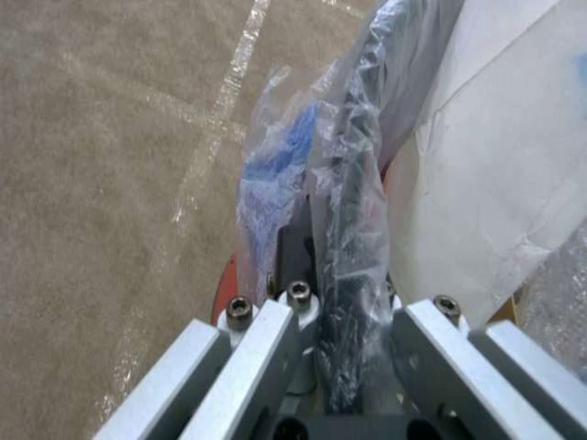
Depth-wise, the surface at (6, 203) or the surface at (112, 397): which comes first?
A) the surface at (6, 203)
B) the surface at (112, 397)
B
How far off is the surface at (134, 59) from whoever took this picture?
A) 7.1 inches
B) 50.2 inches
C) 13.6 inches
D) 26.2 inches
D
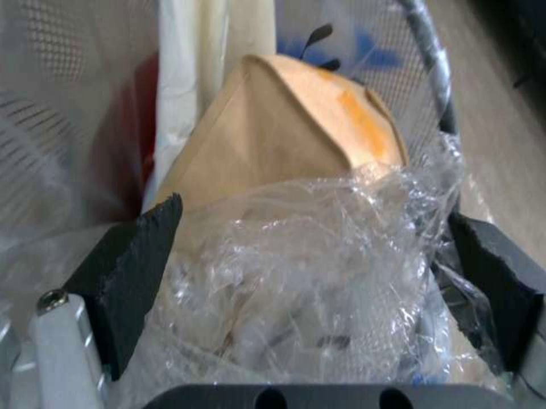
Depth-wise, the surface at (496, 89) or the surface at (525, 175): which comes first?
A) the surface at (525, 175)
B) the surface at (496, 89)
A
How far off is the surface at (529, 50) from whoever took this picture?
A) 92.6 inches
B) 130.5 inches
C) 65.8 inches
C
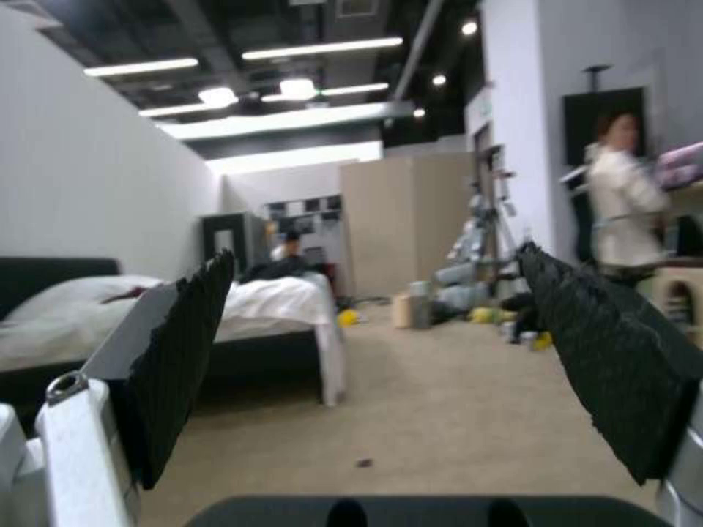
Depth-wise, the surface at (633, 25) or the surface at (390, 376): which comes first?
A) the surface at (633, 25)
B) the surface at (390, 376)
B
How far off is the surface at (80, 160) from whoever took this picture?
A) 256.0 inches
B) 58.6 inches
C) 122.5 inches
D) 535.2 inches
C
